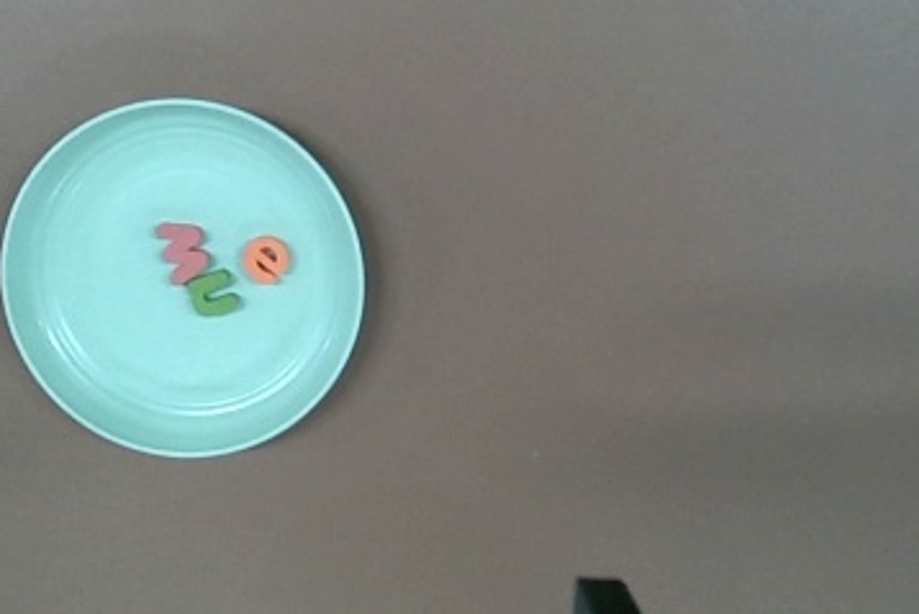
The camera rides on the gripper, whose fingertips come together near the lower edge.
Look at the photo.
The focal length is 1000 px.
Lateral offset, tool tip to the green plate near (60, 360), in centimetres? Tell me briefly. That's 15.2 centimetres to the left.
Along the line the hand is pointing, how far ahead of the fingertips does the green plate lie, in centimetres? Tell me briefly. 39.5 centimetres forward.
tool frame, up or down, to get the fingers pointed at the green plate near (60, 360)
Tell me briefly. It's down in the gripper's frame.
